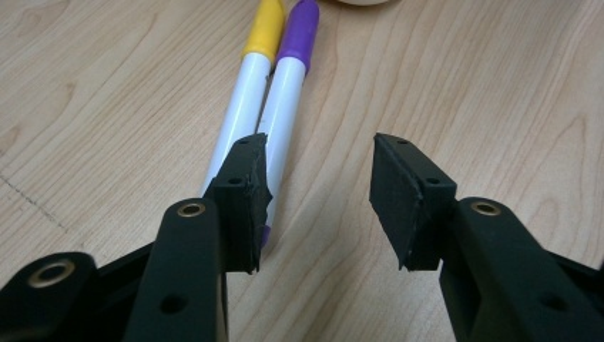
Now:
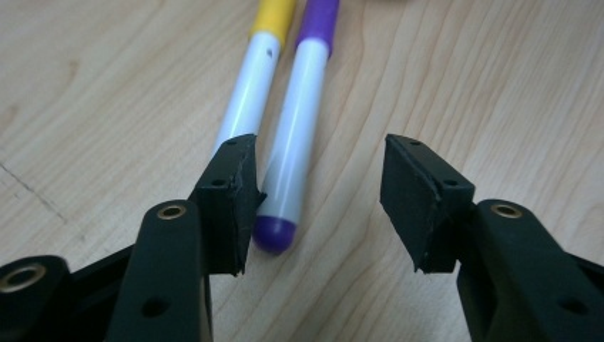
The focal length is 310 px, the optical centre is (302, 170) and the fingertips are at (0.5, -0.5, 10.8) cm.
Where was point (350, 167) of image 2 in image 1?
[323, 172]
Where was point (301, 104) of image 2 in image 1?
[278, 117]
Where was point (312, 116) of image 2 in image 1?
[288, 127]
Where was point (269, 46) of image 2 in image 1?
[261, 65]
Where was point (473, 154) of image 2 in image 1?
[437, 157]
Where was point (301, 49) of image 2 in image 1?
[280, 65]
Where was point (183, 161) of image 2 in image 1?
[172, 172]
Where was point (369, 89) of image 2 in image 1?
[342, 100]
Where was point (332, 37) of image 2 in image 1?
[310, 55]
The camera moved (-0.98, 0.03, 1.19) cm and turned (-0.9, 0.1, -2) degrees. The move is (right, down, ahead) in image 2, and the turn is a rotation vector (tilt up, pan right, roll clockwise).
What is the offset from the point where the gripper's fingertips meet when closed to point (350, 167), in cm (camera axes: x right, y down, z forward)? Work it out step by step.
Same point in image 1: (323, 172)
Lens distortion: small
Without the rotation = (323, 172) rotated by (0.9, -0.1, 2) degrees = (322, 168)
Shift in x = 322 - 350 = -28 px
Pixels from centre = 322 - 302 = 20 px
Depth = (focal length * move right - pixels from centre * move ahead) / shift = (310 * (-0.98) - 20 * 1.19) / (-28) = (-303.8 - 23.8) / (-28) = -327.6 / (-28) = 11.7 cm
Right of the camera = (x - centre x) * depth / focal length = (350 - 302) * 11.7 / 310 = 1.8 cm
Down from the camera = (y - centre y) * depth / focal length = (167 - 170) * 11.7 / 310 = -0.1 cm
Offset = (right, down, depth) - fingertips = (1.8, -0.1, 11.7) - (0.5, -0.5, 10.8) = (1.3, 0.4, 0.9) cm
Is that point where the fingertips would close? maybe
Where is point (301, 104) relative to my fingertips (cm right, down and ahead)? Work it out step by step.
Same point in image 1: (278, 117)
Lens distortion: small
Without the rotation = (278, 117) rotated by (0.9, -0.1, 2) degrees = (279, 111)
Shift in x = 279 - 301 = -22 px
Pixels from centre = 279 - 302 = -23 px
Depth = (focal length * move right - pixels from centre * move ahead) / shift = (310 * (-0.98) - (-23) * 1.19) / (-22) = (-303.8 - (-27.37)) / (-22) = -276.43 / (-22) = 12.6 cm
Right of the camera = (x - centre x) * depth / focal length = (301 - 302) * 12.6 / 310 = 0.0 cm
Down from the camera = (y - centre y) * depth / focal length = (104 - 170) * 12.6 / 310 = -2.7 cm
Offset = (right, down, depth) - fingertips = (0.0, -2.7, 12.6) - (0.5, -0.5, 10.8) = (-0.5, -2.2, 1.8) cm
Is that point where the fingertips would close? no
